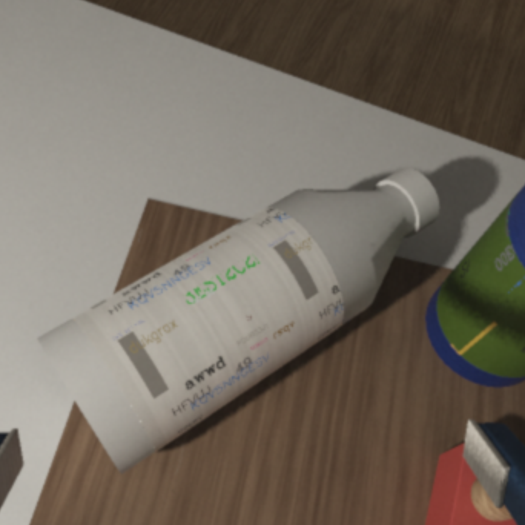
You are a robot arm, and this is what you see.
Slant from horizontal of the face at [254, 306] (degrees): 24°
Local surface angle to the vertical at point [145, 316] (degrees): 80°
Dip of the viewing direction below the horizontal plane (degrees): 60°
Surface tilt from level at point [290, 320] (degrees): 48°
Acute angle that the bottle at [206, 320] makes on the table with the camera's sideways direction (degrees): 37°
